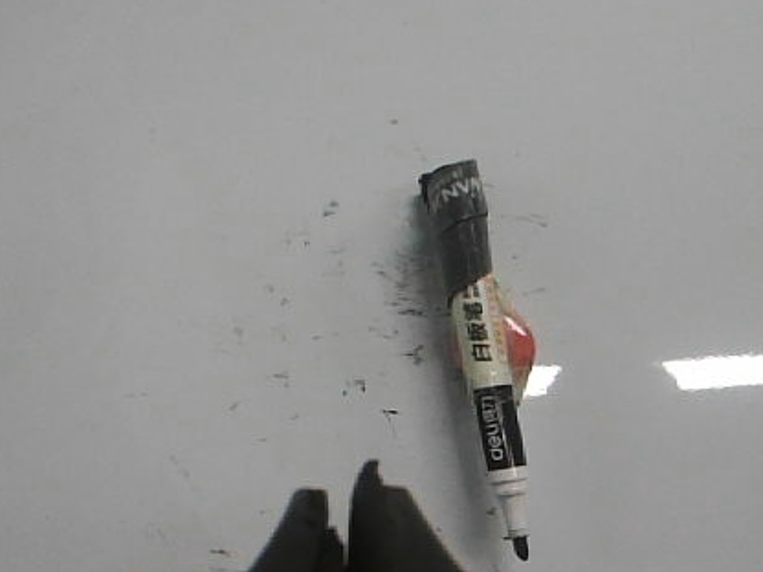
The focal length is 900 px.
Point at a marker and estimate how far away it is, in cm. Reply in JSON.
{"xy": [453, 191], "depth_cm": 30.7}
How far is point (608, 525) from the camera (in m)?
0.317
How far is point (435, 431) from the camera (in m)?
0.327
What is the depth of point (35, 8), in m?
0.358
